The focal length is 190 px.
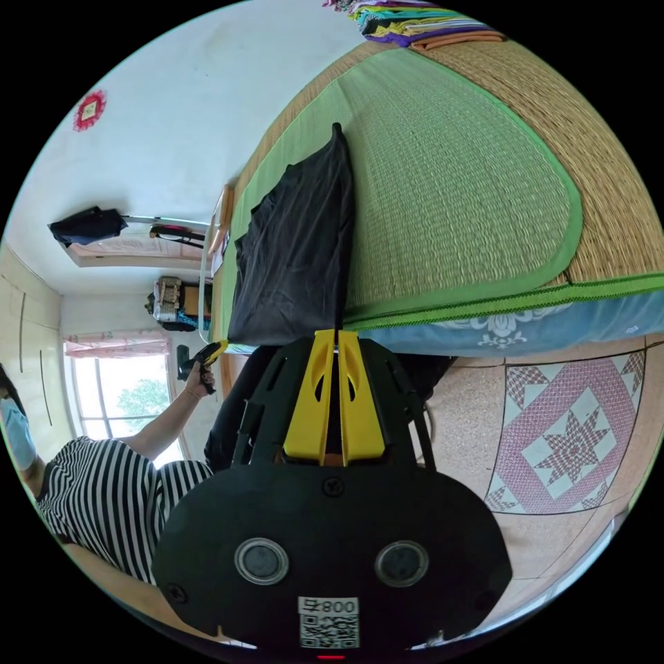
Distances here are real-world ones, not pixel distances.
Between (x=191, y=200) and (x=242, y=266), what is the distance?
1191mm

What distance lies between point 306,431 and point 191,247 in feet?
9.098

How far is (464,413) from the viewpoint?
68.4cm

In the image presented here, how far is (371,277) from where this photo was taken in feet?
0.853

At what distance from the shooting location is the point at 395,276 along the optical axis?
9.09 inches

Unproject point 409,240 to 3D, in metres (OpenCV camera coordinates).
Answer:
(0.093, -0.119, 0.215)

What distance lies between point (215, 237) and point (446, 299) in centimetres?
146.2

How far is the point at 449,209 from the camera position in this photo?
0.172 metres

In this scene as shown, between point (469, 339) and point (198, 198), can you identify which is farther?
point (198, 198)

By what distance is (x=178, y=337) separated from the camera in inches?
117.61

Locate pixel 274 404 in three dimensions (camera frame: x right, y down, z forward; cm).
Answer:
(-2.4, 2.7, 7.2)

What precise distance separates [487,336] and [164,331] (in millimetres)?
4255

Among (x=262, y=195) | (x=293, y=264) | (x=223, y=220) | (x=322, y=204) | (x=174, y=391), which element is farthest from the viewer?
(x=174, y=391)

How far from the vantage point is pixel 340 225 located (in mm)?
294

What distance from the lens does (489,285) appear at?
0.150 meters

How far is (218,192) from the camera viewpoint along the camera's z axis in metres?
1.104

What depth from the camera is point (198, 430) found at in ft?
9.941

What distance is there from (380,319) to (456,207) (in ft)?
0.559

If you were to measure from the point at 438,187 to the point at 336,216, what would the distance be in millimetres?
179

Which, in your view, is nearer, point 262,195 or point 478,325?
point 478,325

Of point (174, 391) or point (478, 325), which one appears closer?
point (478, 325)

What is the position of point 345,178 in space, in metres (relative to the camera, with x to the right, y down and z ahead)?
(0.019, -0.284, 0.284)

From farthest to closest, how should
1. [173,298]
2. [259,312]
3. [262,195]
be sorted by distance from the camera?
[173,298]
[262,195]
[259,312]
